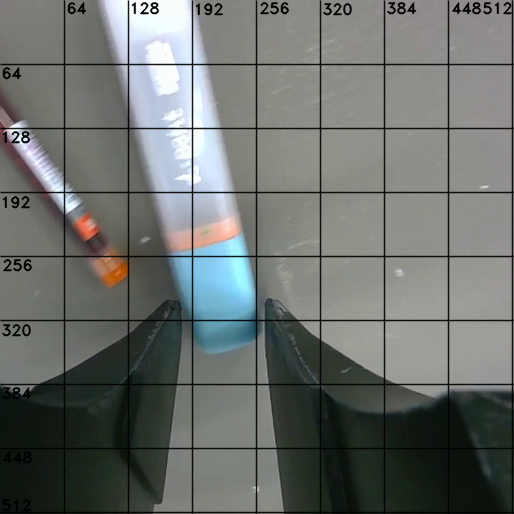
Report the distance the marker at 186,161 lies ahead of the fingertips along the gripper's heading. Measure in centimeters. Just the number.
1.4

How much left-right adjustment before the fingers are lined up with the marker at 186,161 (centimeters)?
left by 1.0

